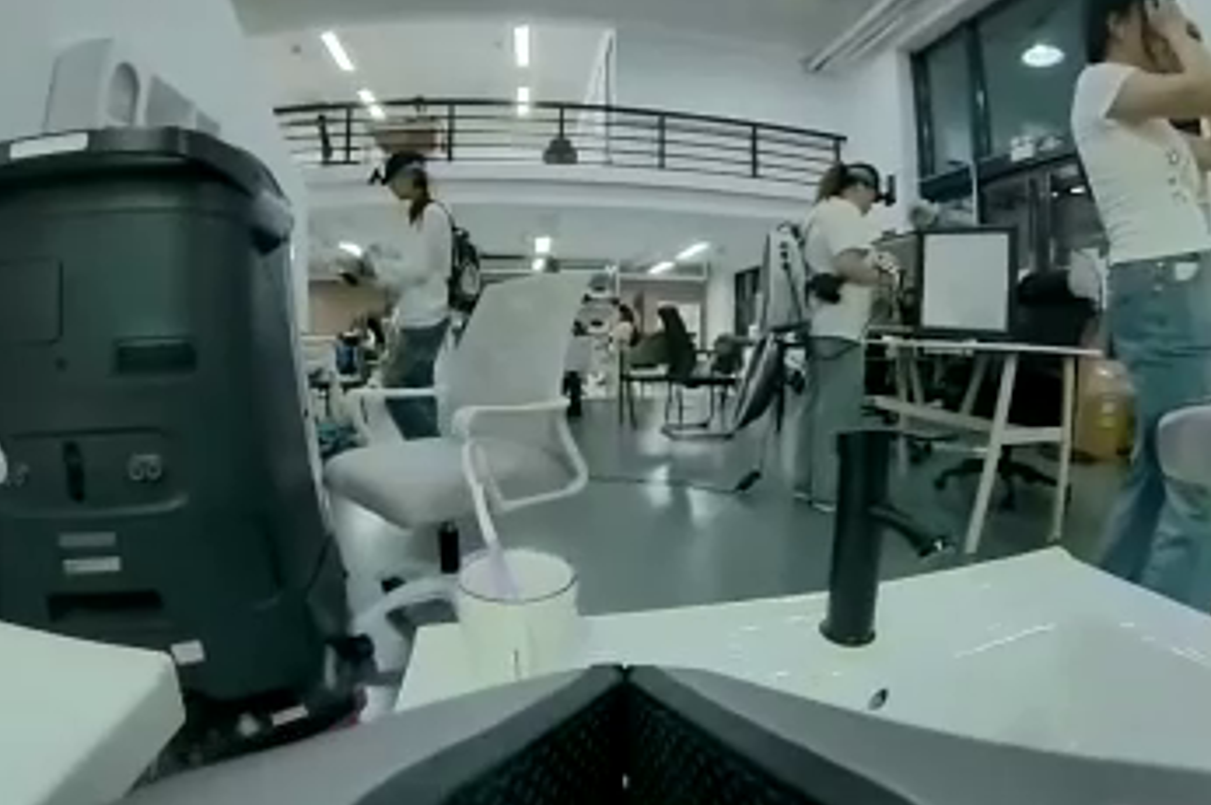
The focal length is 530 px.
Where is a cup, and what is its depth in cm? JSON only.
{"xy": [505, 628], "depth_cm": 28.4}
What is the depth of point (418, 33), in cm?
495.5
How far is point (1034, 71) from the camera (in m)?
3.579
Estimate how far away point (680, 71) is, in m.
5.510
